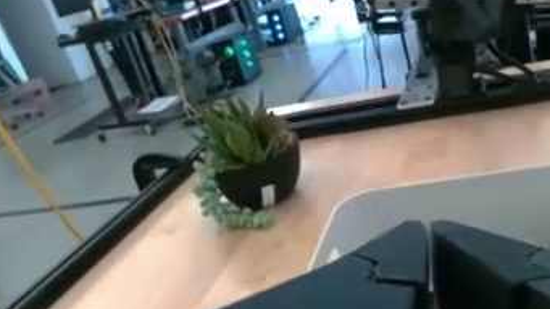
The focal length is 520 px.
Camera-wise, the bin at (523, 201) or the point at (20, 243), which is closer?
the bin at (523, 201)
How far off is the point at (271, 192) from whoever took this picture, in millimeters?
about 553 mm
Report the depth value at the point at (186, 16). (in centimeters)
about 448.5 cm
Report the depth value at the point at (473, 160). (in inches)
about 20.4 in
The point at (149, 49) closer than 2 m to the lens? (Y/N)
N
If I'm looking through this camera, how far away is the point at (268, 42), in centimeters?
about 479.2 cm
